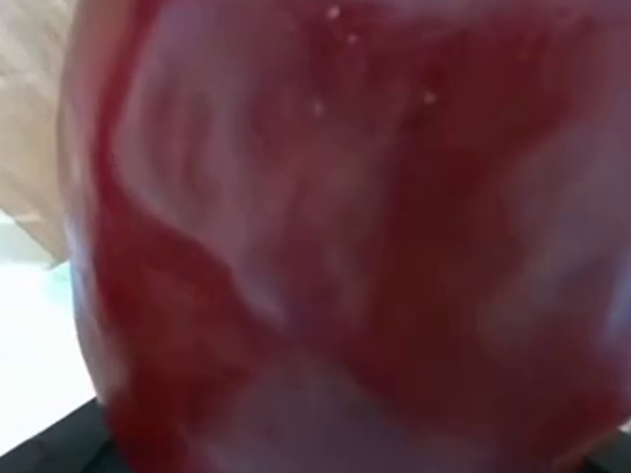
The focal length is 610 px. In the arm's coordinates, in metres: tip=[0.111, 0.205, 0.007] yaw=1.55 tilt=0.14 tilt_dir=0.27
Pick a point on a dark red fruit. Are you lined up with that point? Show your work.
Dark red fruit: at (420, 225)
Going straight down, the gripper lands at: (312, 389)
Error right in the picture: about 0.005 m
Error up in the picture: about 0.044 m
Picture right, in the arm's axes = (cos(yaw), sin(yaw)) = (cos(1.55), sin(1.55)) = (0.021, 1.000)
Picture up, in the arm's axes = (-sin(yaw), cos(yaw)) = (-1.000, 0.021)
Move = error right * picture right + error up * picture up = 0.005 * (0.021, 1.000) + 0.044 * (-1.000, 0.021) = (-0.044, 0.006) m
New position = tip + move = (0.111, 0.205) + (-0.044, 0.006) = (0.067, 0.211) m
Length of the move = sqrt((-0.044)^2 + 0.006^2) = 0.044 m
Lined up (within 0.02 m)? 0.044 >= 0.02, so no
